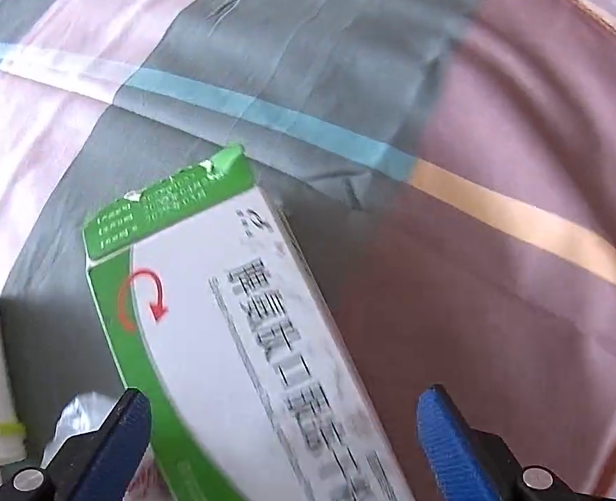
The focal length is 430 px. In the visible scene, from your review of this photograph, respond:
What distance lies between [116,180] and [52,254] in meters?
0.049

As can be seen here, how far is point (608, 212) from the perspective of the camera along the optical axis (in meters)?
0.163

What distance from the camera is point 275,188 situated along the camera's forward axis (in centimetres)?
18.3

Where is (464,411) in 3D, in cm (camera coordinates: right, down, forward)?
(6.1, 6.1, 15.0)

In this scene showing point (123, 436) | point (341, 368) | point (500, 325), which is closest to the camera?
point (123, 436)

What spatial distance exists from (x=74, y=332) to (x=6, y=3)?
322 millimetres

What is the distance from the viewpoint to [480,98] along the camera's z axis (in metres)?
0.186

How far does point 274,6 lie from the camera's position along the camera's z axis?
0.216 meters

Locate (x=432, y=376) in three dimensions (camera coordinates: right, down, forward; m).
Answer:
(0.048, 0.048, 0.156)

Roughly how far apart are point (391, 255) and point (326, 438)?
7.8 centimetres

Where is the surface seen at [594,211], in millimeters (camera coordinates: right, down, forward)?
(129, -20, 161)

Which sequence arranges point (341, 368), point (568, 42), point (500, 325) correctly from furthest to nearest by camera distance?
point (568, 42) > point (500, 325) > point (341, 368)

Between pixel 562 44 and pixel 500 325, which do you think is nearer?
pixel 500 325

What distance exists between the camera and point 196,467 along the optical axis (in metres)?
0.122

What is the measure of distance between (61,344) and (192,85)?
14.3 centimetres

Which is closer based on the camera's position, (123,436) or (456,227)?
(123,436)

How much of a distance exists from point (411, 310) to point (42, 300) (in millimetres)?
169

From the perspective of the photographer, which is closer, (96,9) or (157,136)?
(157,136)

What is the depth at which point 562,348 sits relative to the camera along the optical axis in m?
0.152

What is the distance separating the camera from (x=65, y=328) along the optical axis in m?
0.172

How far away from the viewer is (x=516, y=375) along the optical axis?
0.497 ft

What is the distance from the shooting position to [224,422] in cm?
12.6

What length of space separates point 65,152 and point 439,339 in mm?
207
